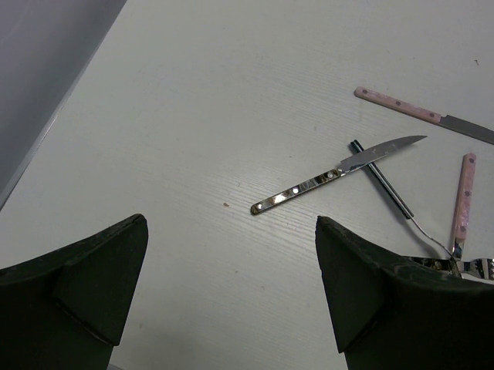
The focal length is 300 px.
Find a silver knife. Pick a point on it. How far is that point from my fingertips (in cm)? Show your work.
Where the fingertips would meet: pixel (230, 222), depth ≈ 14.9 cm
Silver knife: pixel (374, 153), depth ≈ 37.8 cm
Forward = object depth − fingertip depth = 37.8 − 14.9 = 22.9 cm
Right of the fingertips ≈ 17.3 cm
Down from the fingertips ≈ -6.0 cm
Distance = √(forward² + right² + down²) = √(22.9² + 17.3² + (-6.0)²) = 29.3 cm
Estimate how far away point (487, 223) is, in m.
0.363
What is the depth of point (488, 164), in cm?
38.2
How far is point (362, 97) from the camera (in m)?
0.402
